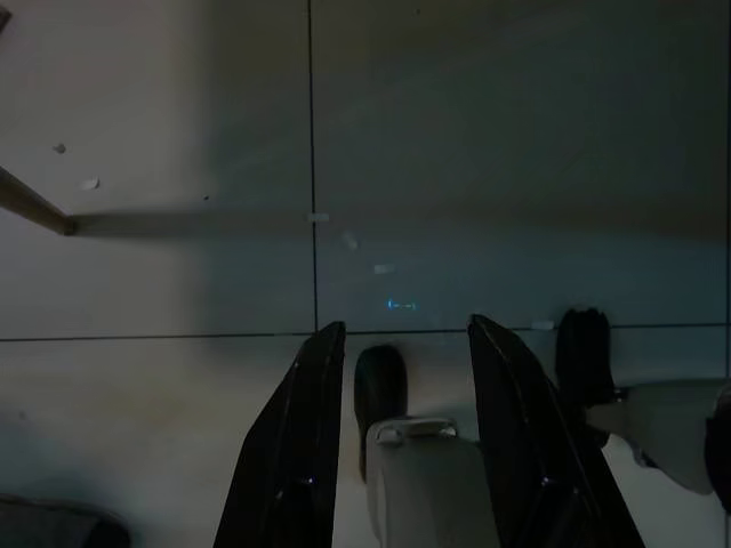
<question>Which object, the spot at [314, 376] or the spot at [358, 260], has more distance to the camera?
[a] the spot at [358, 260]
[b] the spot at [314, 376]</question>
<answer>a</answer>
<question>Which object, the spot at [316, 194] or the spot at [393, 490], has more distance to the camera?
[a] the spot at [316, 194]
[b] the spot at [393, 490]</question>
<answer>a</answer>
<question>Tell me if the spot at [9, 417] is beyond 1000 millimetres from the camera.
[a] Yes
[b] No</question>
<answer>b</answer>
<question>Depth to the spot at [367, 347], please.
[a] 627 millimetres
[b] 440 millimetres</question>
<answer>a</answer>
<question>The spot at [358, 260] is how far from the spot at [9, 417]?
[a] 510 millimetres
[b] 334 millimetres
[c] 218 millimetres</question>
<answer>a</answer>
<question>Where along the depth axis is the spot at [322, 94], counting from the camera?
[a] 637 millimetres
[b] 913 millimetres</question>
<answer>a</answer>
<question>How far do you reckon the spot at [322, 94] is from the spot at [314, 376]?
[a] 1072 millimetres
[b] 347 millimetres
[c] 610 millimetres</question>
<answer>c</answer>
